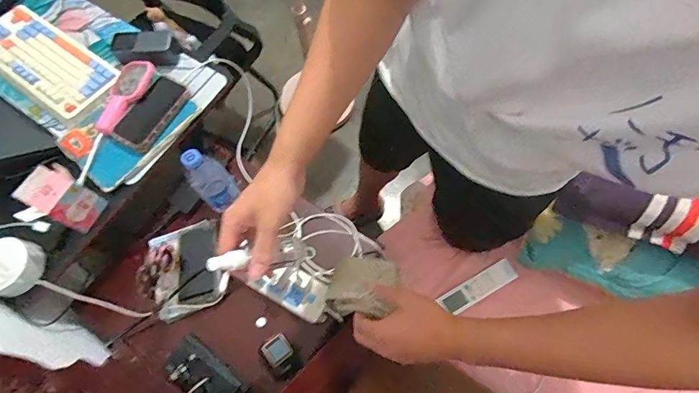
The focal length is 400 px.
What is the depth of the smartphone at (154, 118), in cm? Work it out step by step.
Edges: (176, 83), (125, 145)
Physical size parallel to the image plane ≈ 16.3 cm
Apparent size = √((176 − 125)² + (145 − 83)²) = 80 px
Depth = focal length × physical size ÷ apparent size = 400 × 16.3 ÷ 80 = 81.5 cm
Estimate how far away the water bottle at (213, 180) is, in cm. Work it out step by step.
Edges: (183, 152), (232, 203)
Physical size parallel to the image plane ≈ 14.4 cm
Apparent size = √((232 − 183)² + (203 − 152)²) = 71 px
Depth = focal length × physical size ÷ apparent size = 400 × 14.4 ÷ 71 = 81.1 cm
